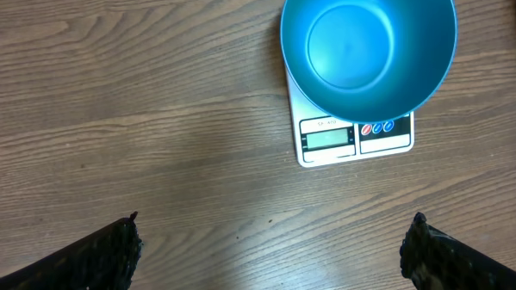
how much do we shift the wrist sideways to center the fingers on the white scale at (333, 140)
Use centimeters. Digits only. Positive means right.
7.1

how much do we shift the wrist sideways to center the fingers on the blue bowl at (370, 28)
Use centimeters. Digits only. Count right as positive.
10.8

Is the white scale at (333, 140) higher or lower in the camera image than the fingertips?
higher

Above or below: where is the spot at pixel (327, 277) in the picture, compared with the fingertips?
below

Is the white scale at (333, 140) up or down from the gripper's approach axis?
down

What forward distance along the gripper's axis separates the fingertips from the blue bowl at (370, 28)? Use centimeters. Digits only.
27.3

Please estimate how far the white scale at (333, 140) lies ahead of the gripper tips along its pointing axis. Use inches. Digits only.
9.5

